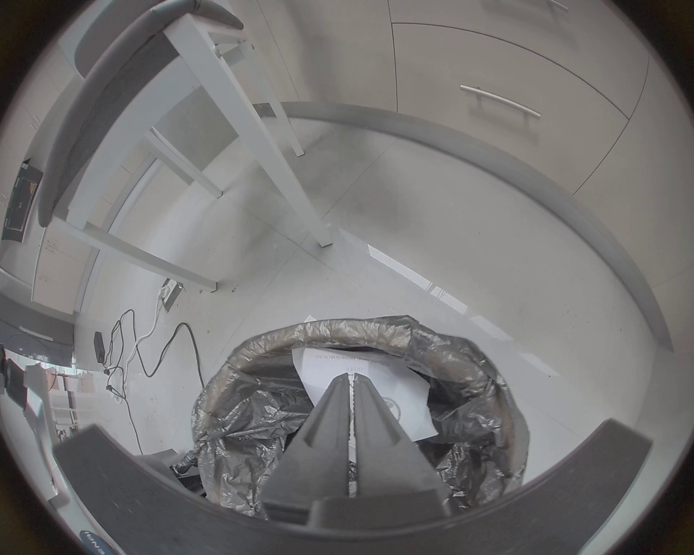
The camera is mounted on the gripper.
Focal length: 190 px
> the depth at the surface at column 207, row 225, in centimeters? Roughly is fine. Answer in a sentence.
From the lens, the surface at column 207, row 225 is about 53 centimeters away.
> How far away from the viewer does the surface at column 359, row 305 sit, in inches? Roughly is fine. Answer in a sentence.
Relative to the camera, the surface at column 359, row 305 sits at a depth of 14 inches.
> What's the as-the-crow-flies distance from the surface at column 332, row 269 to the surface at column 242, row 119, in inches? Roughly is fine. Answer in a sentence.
The straight-line distance between the surface at column 332, row 269 and the surface at column 242, row 119 is 12 inches.
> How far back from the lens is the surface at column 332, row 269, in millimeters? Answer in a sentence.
The distance between the lens and the surface at column 332, row 269 is 391 millimeters.
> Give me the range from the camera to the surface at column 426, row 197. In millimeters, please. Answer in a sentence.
From where the picture was taken, the surface at column 426, row 197 is about 404 millimeters away.
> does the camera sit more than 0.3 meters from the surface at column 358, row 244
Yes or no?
yes
